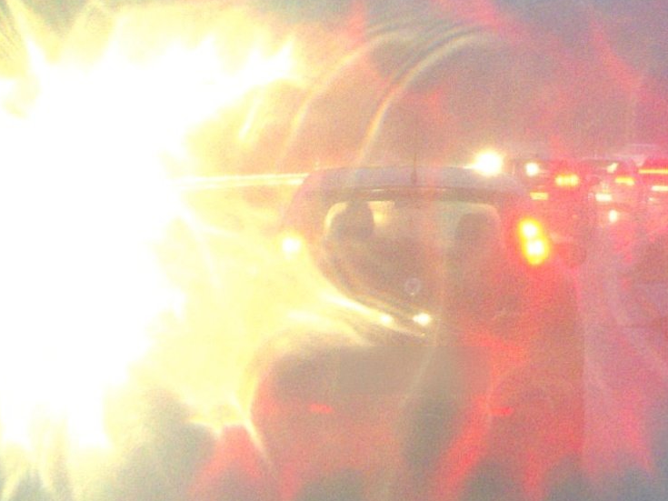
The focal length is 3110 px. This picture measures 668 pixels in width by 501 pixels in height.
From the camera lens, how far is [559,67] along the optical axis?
60612 millimetres

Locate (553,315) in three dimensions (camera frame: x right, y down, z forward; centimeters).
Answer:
(97, 29, 1373)

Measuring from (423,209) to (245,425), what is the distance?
123 centimetres

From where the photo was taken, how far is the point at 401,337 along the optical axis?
1369cm

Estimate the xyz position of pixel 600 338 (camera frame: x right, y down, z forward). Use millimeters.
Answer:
(1170, 387, 13705)

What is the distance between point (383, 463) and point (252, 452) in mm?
582

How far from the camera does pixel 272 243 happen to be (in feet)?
45.3

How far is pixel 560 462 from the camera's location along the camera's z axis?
44.8 feet

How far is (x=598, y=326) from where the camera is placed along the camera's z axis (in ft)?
44.9

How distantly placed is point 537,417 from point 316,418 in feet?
3.18

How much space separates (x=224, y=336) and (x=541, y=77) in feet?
155

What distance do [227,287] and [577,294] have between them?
154 centimetres

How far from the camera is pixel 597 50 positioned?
60457mm

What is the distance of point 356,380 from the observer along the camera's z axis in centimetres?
1373

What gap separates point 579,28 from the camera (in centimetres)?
6049

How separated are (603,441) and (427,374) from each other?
0.82 metres

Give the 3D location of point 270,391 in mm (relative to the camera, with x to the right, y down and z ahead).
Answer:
(-280, 615, 13726)

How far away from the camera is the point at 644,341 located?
45.2ft
